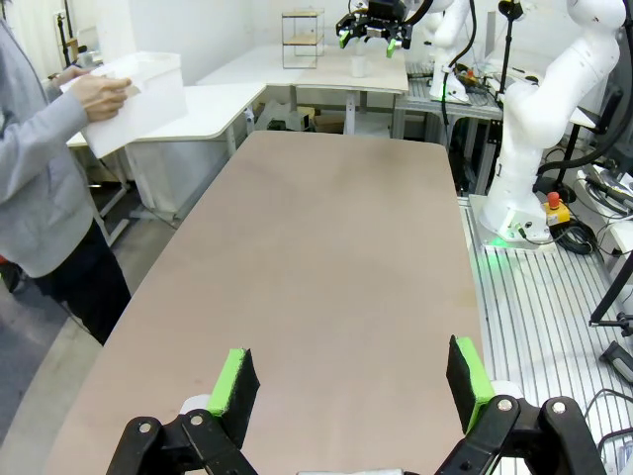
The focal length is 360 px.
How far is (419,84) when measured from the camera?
6.756ft

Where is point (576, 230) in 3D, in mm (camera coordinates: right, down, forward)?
(784, -44, 900)

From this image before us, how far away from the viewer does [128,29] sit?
4.810 ft

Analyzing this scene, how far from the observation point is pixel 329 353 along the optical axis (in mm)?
511

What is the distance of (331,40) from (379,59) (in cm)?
78.3

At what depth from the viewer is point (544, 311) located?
71.4cm

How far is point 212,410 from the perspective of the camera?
0.098 m

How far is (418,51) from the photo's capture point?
8.420ft

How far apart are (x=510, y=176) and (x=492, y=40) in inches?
84.08

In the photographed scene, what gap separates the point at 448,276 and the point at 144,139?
110.4cm

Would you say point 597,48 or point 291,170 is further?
point 291,170

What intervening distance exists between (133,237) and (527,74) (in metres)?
3.201

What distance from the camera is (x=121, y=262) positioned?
192.9 cm

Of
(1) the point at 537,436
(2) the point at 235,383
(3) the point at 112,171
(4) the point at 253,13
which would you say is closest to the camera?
(1) the point at 537,436

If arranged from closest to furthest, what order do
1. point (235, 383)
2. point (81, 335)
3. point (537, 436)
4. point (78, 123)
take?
point (537, 436), point (235, 383), point (78, 123), point (81, 335)

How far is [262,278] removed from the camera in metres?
0.626

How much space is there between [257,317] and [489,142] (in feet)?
6.380

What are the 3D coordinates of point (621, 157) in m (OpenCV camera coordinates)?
(2.919, -0.838, 2.503)

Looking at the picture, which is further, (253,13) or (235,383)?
(253,13)

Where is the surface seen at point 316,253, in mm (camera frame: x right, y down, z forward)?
(-4, 17, 674)

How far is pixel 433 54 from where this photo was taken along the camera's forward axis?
1766mm

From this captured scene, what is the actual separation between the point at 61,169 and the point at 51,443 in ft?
4.306

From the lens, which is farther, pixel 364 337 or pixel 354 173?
pixel 354 173
